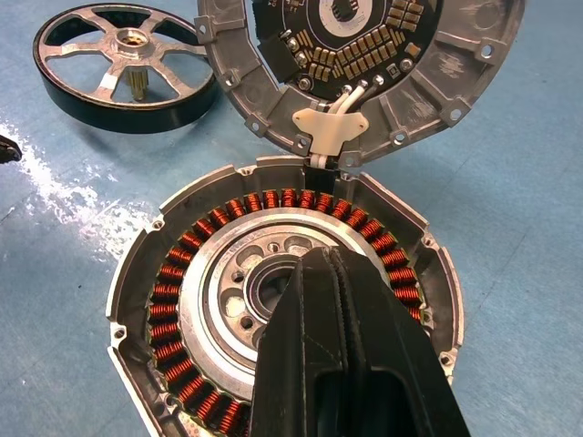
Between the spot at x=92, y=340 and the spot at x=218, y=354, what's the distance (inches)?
Approx. 2.5 in.
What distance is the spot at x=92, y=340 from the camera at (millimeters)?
Approx. 134 mm.
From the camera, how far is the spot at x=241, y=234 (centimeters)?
Approx. 12.1 cm.
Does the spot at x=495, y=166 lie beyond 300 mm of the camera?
No.
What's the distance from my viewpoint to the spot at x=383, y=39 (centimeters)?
Approx. 11.0 cm.
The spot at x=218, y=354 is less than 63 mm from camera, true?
No.
